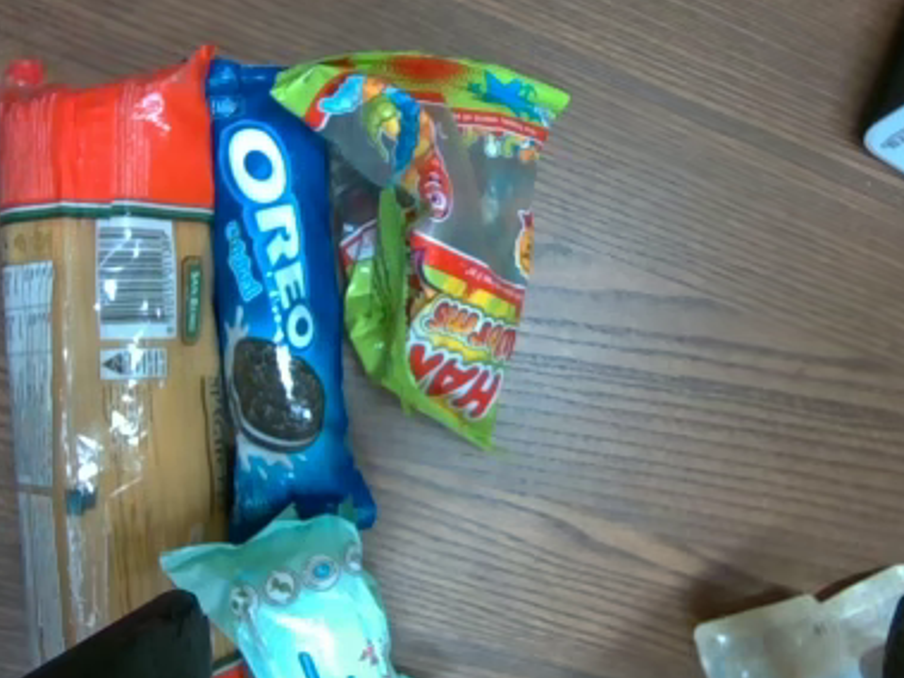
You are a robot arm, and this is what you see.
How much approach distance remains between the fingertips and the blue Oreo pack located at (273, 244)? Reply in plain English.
221 mm.
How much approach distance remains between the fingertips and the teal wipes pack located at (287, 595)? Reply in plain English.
152 mm.
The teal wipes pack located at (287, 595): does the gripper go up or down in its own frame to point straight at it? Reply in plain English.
In gripper coordinates, pointing straight at the teal wipes pack located at (287, 595) requires the gripper to move down.
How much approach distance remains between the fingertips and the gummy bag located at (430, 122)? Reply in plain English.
225 mm.
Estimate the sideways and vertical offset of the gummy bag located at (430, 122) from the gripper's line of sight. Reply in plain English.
39 mm left and 25 mm up to line up with the gummy bag located at (430, 122).
